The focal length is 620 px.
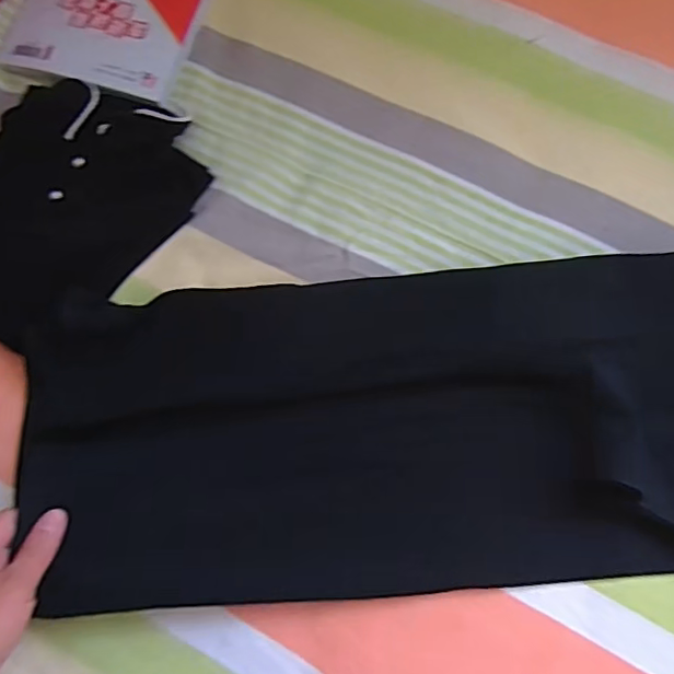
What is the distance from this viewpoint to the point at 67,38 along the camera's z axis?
1.839ft

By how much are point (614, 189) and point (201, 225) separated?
0.36 meters

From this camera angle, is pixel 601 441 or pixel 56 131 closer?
pixel 601 441

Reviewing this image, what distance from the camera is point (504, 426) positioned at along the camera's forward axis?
54.2 cm

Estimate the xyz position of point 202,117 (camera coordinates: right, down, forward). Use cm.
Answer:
(-12.1, -19.9, 54.6)

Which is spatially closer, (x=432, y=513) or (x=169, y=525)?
(x=169, y=525)

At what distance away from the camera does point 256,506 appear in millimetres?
507

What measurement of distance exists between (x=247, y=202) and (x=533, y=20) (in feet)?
1.01

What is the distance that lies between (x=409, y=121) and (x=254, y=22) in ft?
0.58

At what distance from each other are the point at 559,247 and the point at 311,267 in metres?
0.21

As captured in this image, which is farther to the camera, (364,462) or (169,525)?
(364,462)

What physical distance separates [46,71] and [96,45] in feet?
0.17

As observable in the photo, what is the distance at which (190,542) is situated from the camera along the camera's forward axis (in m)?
0.48

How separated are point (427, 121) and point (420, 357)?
0.686 feet

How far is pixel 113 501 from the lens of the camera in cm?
47.0

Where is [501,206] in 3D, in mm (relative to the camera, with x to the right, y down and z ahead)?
(142, -113, 523)

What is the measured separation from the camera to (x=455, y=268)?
0.52m

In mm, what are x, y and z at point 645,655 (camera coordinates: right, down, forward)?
(218, 225, 453)

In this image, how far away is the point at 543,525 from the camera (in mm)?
524

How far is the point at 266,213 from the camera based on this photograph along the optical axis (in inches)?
20.79

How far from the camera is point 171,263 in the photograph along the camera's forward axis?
0.53 m
